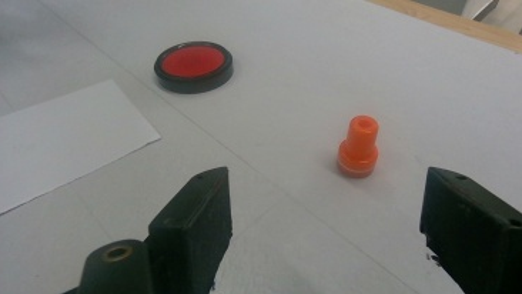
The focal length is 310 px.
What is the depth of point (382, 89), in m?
0.28
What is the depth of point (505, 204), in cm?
7.5
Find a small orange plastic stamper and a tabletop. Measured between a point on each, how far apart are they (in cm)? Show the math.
Small orange plastic stamper: at (358, 146), depth ~ 19.1 cm
Tabletop: at (439, 86), depth ~ 28.1 cm
Offset across the image ~ 11.0 cm
Depth offset = 28.1 - 19.1 = 9.0 cm
Straight-line distance = sqrt(offset across the image**2 + depth offset**2) = sqrt(11.0**2 + 9.0**2) = 14.2 cm
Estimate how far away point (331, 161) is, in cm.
21.8
